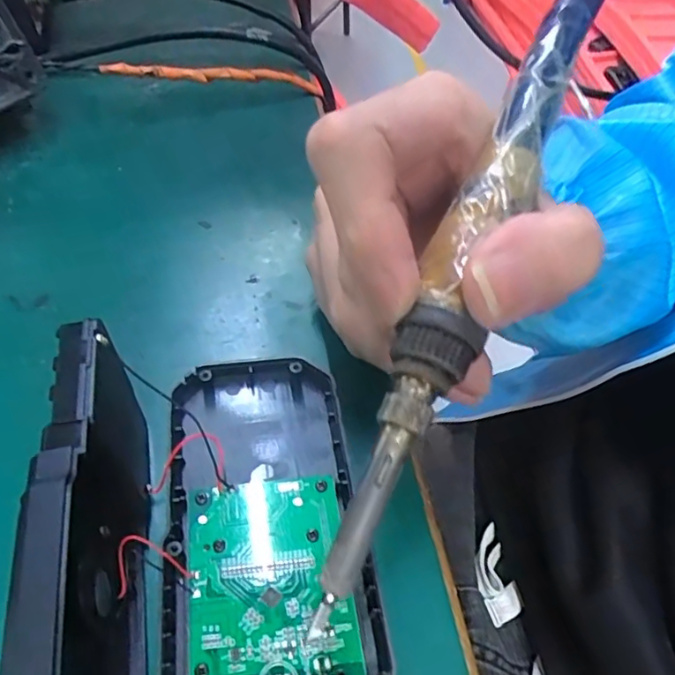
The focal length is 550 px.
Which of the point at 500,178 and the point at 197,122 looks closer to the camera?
the point at 500,178

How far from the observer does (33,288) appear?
0.212 metres

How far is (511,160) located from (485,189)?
0.038ft

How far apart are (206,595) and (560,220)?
129 millimetres

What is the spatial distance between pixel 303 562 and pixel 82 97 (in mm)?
270

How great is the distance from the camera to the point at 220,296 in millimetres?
219

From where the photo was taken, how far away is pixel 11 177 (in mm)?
254

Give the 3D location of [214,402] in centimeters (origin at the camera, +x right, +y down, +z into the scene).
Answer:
(-4.3, 2.3, 18.7)

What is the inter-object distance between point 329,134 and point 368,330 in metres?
0.058

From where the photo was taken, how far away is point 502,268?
0.430ft

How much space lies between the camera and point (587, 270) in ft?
0.448

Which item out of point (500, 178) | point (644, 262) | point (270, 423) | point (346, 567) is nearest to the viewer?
point (346, 567)

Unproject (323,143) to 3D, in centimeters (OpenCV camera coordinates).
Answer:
(-0.4, -4.7, 13.9)

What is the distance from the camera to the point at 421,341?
0.138 m

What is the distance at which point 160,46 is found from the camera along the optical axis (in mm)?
310

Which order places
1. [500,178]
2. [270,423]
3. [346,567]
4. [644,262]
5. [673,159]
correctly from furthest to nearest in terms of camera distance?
[673,159] > [644,262] > [270,423] > [500,178] > [346,567]

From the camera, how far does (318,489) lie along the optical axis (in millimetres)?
161

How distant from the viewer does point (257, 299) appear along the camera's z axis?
0.219 m

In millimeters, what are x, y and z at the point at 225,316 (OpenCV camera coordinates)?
(-44, -8, 213)

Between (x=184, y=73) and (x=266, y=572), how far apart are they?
249 millimetres

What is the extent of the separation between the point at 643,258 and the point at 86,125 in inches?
10.52

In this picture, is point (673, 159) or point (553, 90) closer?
point (553, 90)

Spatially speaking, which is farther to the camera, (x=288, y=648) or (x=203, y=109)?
(x=203, y=109)
